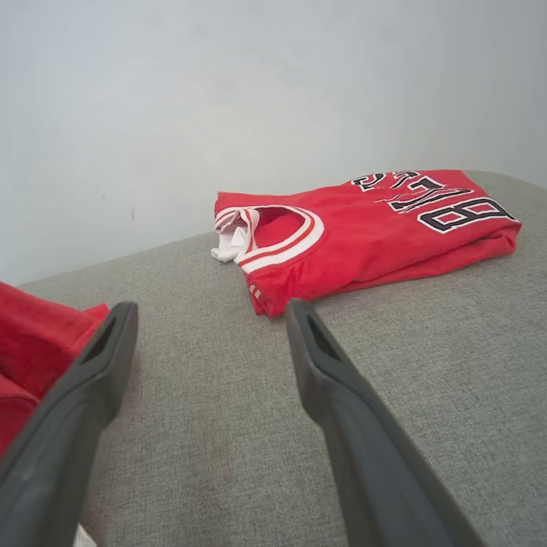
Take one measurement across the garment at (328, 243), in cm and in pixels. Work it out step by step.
True size ≈ 22.2 cm
Edge pixels: (216, 258), (517, 220)
Size in pixels = √((517 − 216)² + (258 − 220)²) = 303 px
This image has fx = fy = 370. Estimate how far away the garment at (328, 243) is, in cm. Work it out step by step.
Depth = focal length × true size ÷ size in pixels = 370 × 22.2 ÷ 303 = 27.1 cm
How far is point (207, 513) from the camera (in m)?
0.157
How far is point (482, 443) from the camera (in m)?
0.155
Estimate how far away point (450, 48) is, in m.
0.473
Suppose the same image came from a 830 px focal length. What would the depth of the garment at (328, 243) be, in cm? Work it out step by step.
Depth = focal length × true size ÷ size in pixels = 830 × 22.2 ÷ 303 = 60.8 cm
